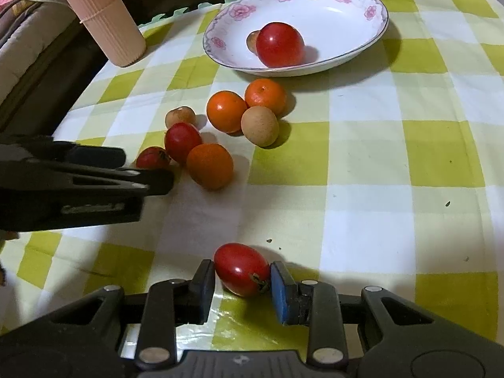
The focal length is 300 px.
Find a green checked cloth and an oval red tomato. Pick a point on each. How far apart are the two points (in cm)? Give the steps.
Green checked cloth: pixel (408, 177), depth: about 16.7 cm
Oval red tomato: pixel (181, 137), depth: about 21.3 cm
Offset across the image: about 15.4 cm
Depth offset = 21.3 - 16.7 = 4.6 cm
Total distance = sqrt(offset across the image^2 + depth offset^2) = sqrt(15.4^2 + 4.6^2) = 16.1 cm
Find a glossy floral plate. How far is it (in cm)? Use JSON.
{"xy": [340, 19], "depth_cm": 25.3}
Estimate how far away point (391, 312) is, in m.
0.077
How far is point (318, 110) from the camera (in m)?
0.216
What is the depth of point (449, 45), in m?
0.201
